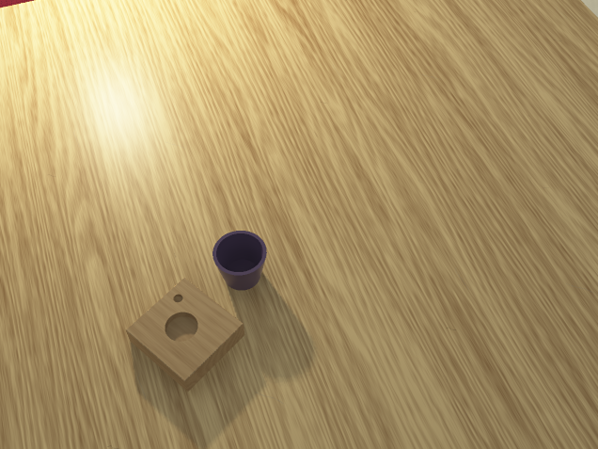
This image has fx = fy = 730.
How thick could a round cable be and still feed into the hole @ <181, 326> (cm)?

3 cm

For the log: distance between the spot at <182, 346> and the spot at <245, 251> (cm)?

12 cm

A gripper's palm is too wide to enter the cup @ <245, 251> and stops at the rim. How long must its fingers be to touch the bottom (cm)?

4 cm

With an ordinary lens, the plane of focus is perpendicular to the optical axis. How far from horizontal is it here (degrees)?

36°

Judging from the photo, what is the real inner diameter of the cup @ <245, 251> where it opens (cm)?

4 cm

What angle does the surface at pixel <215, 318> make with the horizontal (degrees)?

0°

